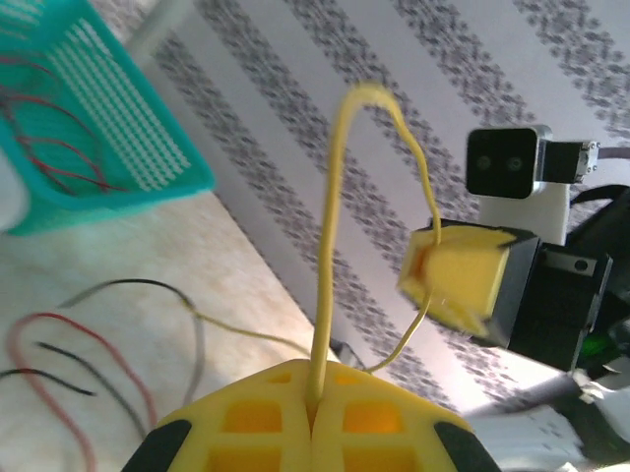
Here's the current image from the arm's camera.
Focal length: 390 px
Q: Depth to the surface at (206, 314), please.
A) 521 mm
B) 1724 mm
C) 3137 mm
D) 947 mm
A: A
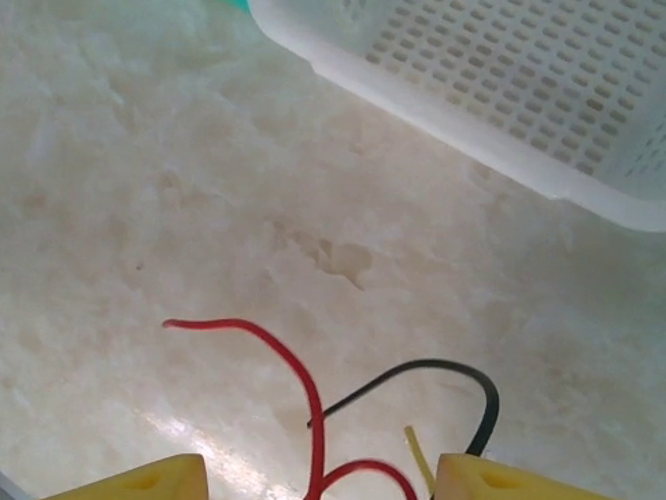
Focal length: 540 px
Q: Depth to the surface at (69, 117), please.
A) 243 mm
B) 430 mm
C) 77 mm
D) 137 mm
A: B
